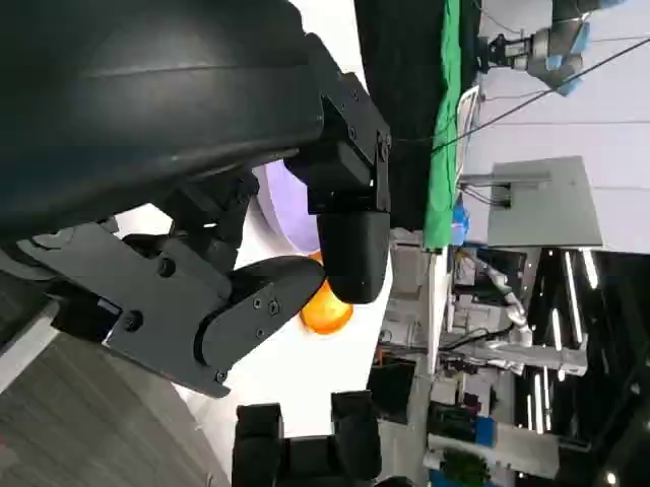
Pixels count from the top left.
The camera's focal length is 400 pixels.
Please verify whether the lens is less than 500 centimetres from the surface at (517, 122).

yes

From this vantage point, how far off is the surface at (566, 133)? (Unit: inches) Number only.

82.7

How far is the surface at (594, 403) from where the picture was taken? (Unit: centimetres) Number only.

500.1

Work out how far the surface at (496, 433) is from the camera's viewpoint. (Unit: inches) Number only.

213.7

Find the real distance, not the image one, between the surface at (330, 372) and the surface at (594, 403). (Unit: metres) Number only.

5.863

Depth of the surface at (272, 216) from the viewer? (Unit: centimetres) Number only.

31.2

